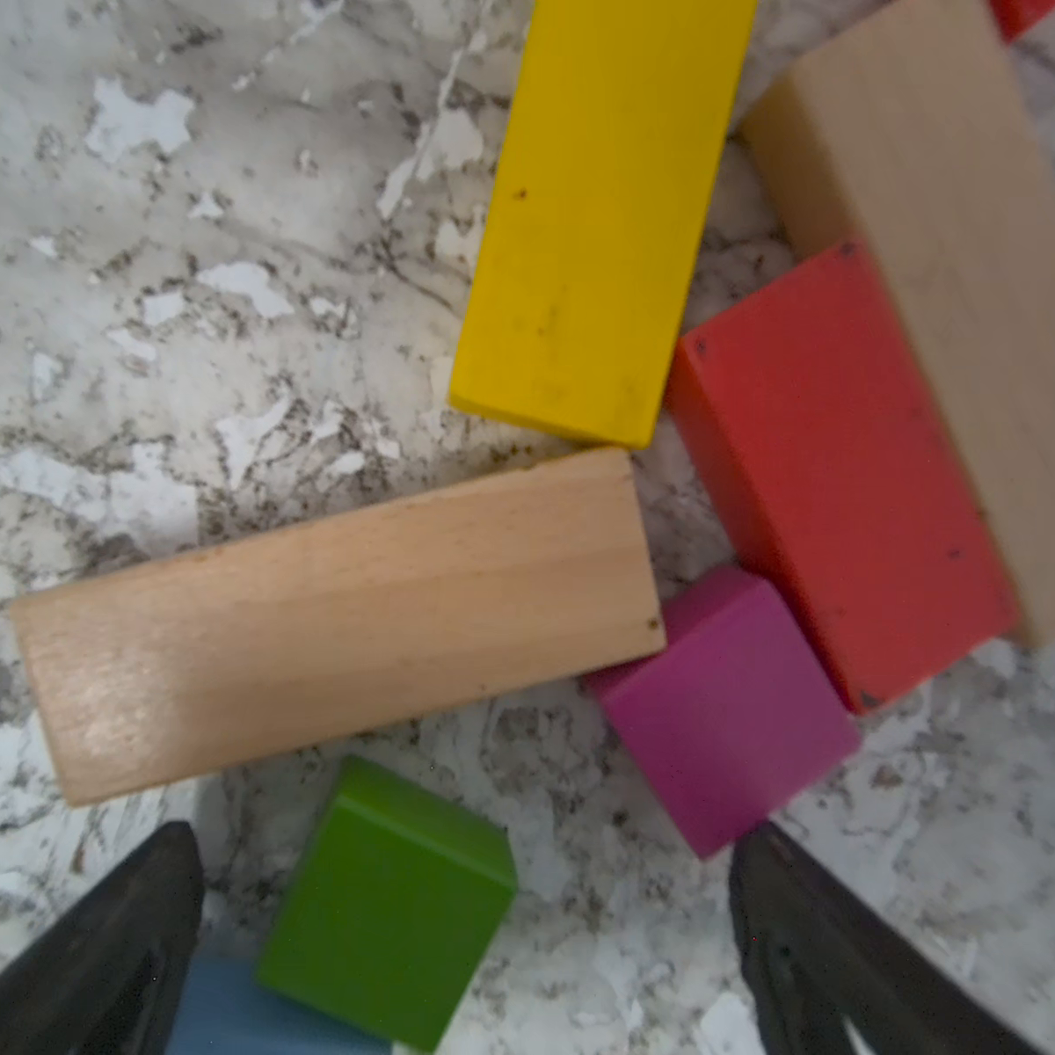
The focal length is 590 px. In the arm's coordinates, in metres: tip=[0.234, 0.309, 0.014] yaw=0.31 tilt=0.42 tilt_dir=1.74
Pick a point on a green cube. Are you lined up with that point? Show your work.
Green cube: at (402, 891)
Where the gripper would land: (453, 862)
Offset right in the image ~ -0.008 m
Offset up in the image ~ -0.001 m
Image right, in the arm's axes = (cos(yaw), sin(yaw)) = (cos(0.31), sin(0.31)) = (0.952, 0.305)
Image up, in the arm's axes = (-sin(yaw), cos(yaw)) = (-0.305, 0.952)
Move = offset right * image right + offset up * image up = -0.008 * (0.952, 0.305) + (-0.001) * (-0.305, 0.952) = (-0.007, -0.003) m
Goal = tip + move = (0.234, 0.309) + (-0.007, -0.003) = (0.227, 0.306) m
Distance to move = sqrt((-0.007)**2 + (-0.003)**2) = 0.008 m
Lined up (within 0.02 m)? 0.008 < 0.02, so yes
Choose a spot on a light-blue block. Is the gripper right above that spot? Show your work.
Light-blue block: at (231, 1016)
Where the gripper would land: (453, 862)
Offset right in the image ~ -0.033 m
Offset up in the image ~ -0.019 m
Image right, in the arm's axes = (cos(yaw), sin(yaw)) = (cos(0.31), sin(0.31)) = (0.952, 0.305)
Image up, in the arm's axes = (-sin(yaw), cos(yaw)) = (-0.305, 0.952)
Move = offset right * image right + offset up * image up = -0.033 * (0.952, 0.305) + (-0.019) * (-0.305, 0.952) = (-0.026, -0.028) m
Goal = tip + move = (0.234, 0.309) + (-0.026, -0.028) = (0.208, 0.281) m
Distance to move = sqrt((-0.026)**2 + (-0.028)**2) = 0.038 m
Lined up (within 0.02 m)? 0.038 >= 0.02, so no
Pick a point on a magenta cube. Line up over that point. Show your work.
Magenta cube: at (730, 719)
Where the gripper would land: (453, 862)
Offset right in the image ~ 0.041 m
Offset up in the image ~ 0.024 m
Image right, in the arm's axes = (cos(yaw), sin(yaw)) = (cos(0.31), sin(0.31)) = (0.952, 0.305)
Image up, in the arm's axes = (-sin(yaw), cos(yaw)) = (-0.305, 0.952)
Move = offset right * image right + offset up * image up = 0.041 * (0.952, 0.305) + 0.024 * (-0.305, 0.952) = (0.032, 0.035) m
Goal = tip + move = (0.234, 0.309) + (0.032, 0.035) = (0.266, 0.344) m
Distance to move = sqrt(0.032**2 + 0.035**2) = 0.047 m
Lined up already (within 0.02 m)? 0.047 >= 0.02, so no
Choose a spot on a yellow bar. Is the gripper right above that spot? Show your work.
Yellow bar: at (630, 75)
Where the gripper would land: (453, 862)
Offset right in the image ~ 0.022 m
Offset up in the image ~ 0.107 m
Image right, in the arm's axes = (cos(yaw), sin(yaw)) = (cos(0.31), sin(0.31)) = (0.952, 0.305)
Image up, in the arm's axes = (-sin(yaw), cos(yaw)) = (-0.305, 0.952)
Move = offset right * image right + offset up * image up = 0.022 * (0.952, 0.305) + 0.107 * (-0.305, 0.952) = (-0.012, 0.109) m
Goal = tip + move = (0.234, 0.309) + (-0.012, 0.109) = (0.222, 0.418) m
Distance to move = sqrt((-0.012)**2 + 0.109**2) = 0.110 m
Lined up (within 0.02 m)? 0.110 >= 0.02, so no
